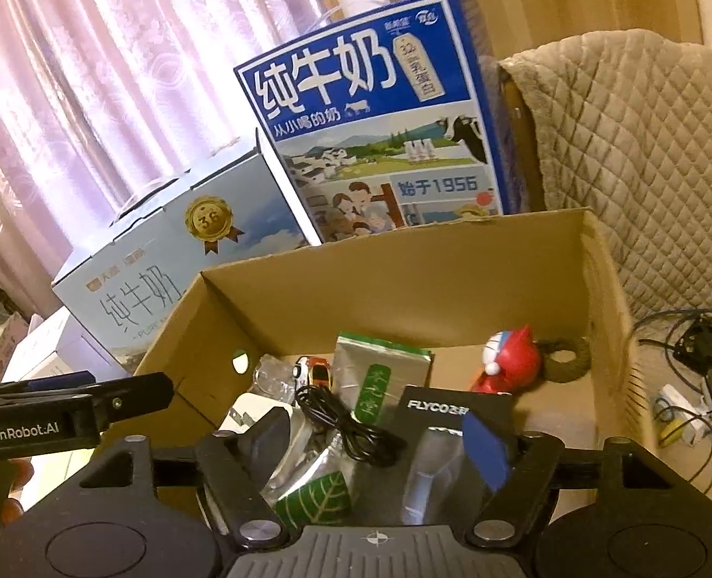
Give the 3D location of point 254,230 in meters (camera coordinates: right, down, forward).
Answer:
(-0.096, -0.056, 0.370)

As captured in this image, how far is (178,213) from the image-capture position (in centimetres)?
33.9

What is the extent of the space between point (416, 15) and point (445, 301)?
8.82 inches

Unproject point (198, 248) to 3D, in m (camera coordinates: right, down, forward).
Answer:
(-0.152, -0.040, 0.363)

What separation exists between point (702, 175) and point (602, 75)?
246mm

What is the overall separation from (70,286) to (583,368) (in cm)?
48.5

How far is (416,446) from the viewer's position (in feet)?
0.780

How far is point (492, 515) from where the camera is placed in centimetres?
5.7

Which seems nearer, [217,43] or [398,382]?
[398,382]

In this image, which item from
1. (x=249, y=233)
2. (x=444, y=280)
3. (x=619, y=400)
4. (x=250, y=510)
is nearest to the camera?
(x=250, y=510)

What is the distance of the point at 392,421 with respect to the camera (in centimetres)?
26.0

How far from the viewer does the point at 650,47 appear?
33.4 centimetres

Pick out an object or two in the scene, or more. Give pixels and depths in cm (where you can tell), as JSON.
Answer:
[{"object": "small toy car", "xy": [317, 370], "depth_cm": 31.4}, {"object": "black FLYCO package", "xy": [453, 410], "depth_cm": 24.6}, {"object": "brown ring", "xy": [570, 359]}, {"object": "clear plastic bag", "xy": [274, 378]}, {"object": "cable", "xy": [346, 426]}]

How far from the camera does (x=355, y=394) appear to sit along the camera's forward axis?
29.2cm

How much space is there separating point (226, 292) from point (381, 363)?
15.9 centimetres

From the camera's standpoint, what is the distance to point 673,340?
0.546 metres

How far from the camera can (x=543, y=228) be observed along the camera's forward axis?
237mm

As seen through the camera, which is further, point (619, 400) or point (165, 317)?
point (165, 317)
